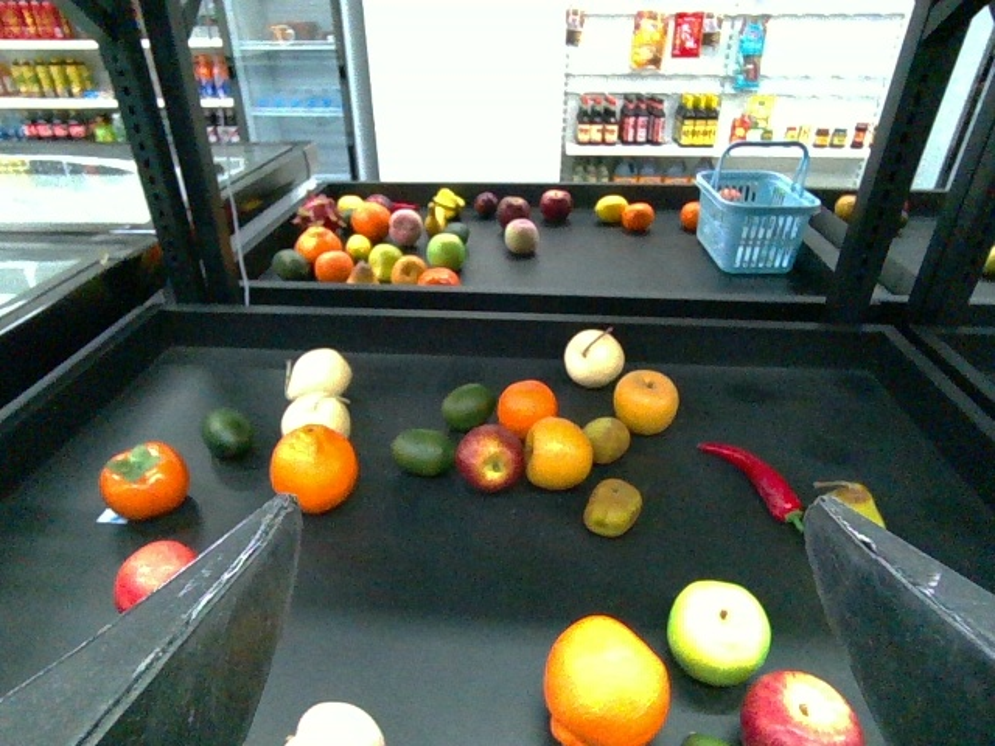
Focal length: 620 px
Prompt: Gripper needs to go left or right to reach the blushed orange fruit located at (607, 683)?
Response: right

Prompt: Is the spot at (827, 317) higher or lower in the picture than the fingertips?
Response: higher

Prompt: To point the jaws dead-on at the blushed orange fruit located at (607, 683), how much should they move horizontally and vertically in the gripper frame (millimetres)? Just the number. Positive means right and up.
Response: [72, -353]

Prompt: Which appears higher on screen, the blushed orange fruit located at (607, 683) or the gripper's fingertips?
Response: the gripper's fingertips

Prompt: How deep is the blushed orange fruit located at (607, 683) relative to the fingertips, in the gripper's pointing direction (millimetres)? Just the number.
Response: 207

